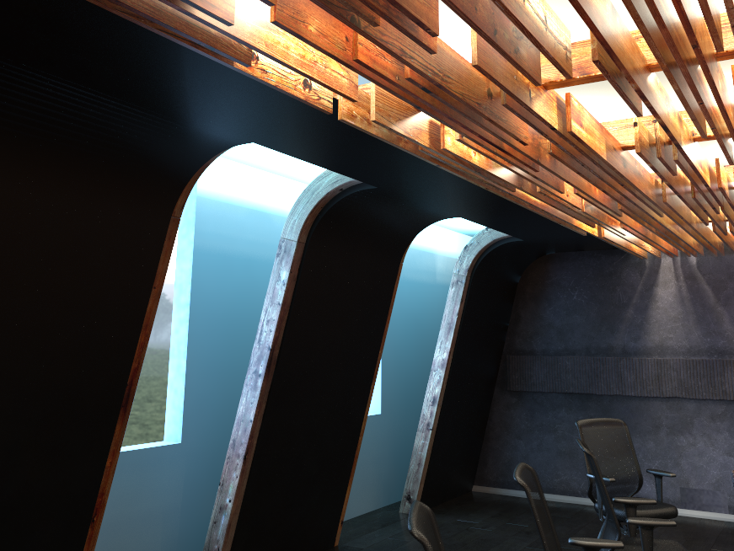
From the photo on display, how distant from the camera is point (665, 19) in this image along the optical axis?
2385 mm

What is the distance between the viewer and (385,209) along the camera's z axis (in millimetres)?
6309

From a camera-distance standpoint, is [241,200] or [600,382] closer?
[241,200]

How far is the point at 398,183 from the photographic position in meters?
5.45

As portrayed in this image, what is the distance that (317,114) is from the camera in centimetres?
379

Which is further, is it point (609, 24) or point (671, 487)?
point (671, 487)

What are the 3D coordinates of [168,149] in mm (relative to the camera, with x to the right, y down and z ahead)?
(-1158, -733, 4258)

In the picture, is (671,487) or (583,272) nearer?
(671,487)

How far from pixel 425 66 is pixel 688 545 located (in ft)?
21.2

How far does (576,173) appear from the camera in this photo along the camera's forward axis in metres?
4.53

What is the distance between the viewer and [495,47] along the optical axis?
258cm

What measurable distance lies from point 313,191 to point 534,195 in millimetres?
1704

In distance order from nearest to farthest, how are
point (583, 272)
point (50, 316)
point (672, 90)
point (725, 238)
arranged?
point (50, 316), point (672, 90), point (725, 238), point (583, 272)

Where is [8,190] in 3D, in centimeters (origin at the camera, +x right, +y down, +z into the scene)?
(-181, -43, 371)

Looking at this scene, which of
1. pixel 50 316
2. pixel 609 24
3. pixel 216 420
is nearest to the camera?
pixel 609 24

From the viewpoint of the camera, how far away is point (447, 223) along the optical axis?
417 inches

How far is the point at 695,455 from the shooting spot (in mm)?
8828

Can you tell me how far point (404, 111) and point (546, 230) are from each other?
4.30m

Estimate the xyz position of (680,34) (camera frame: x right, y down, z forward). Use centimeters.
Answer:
(119, -91, 270)

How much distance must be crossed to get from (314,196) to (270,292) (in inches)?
33.0

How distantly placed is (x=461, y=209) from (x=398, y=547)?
3283 millimetres

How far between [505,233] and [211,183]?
348cm

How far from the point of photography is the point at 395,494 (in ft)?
30.9
